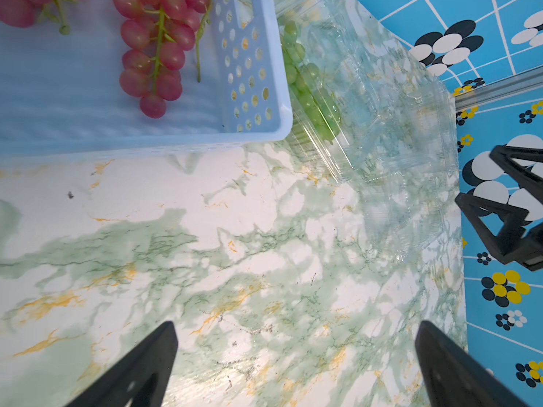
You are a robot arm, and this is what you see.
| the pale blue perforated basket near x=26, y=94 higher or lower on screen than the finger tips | higher |
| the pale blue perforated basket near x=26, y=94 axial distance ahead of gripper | 4.2 in |
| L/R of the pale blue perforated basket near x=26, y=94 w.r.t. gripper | left |
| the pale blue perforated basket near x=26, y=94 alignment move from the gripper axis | 6.8 in left, 2.8 in up |
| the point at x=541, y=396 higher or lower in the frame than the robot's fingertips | lower |
